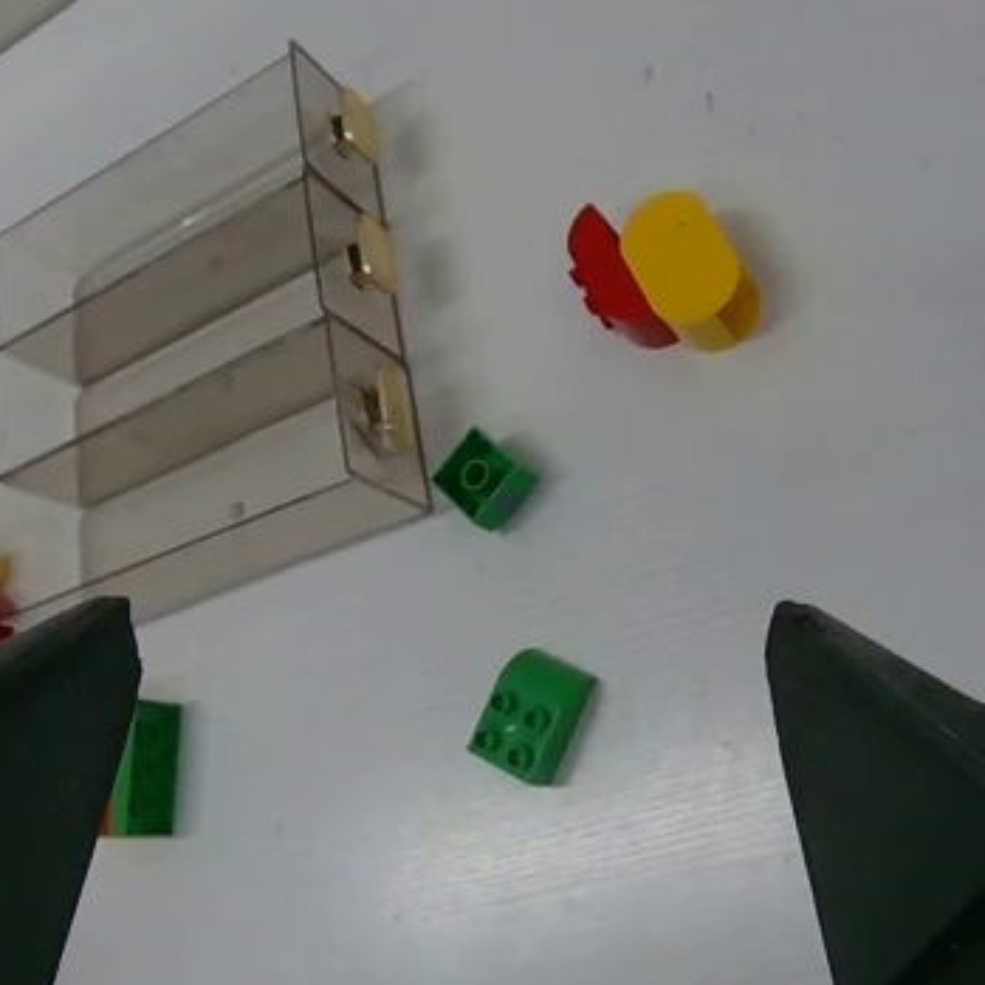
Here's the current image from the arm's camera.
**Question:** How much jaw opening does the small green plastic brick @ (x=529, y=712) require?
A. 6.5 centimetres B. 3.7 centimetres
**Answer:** B

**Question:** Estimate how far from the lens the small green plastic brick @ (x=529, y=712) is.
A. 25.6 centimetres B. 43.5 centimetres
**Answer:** B

